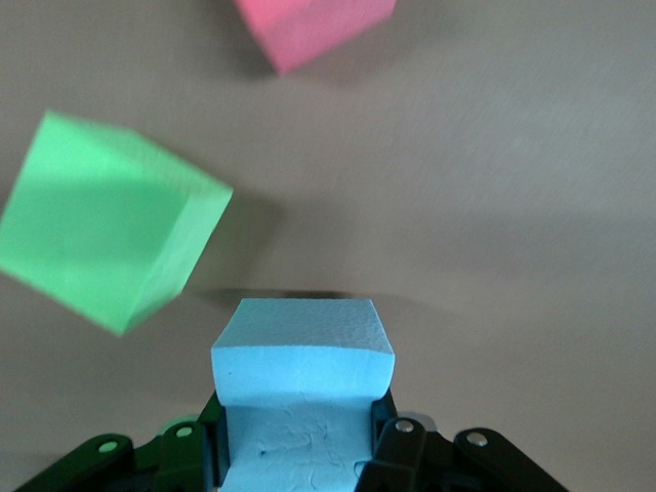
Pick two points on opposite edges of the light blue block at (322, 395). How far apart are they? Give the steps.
Actual size ≈ 5.3 cm
Endpoints: (218, 395), (381, 395)
Size in the image = 381 - 218 = 163 px
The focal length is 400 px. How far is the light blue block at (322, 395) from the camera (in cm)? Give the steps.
Depth = focal length × actual size / size in the image = 400 × 5.3 / 163 = 13.0 cm
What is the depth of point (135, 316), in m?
0.15
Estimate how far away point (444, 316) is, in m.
0.21
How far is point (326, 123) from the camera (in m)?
0.19
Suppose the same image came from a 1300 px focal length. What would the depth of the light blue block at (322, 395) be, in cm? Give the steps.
Depth = focal length × actual size / size in the image = 1300 × 5.3 / 163 = 42.3 cm
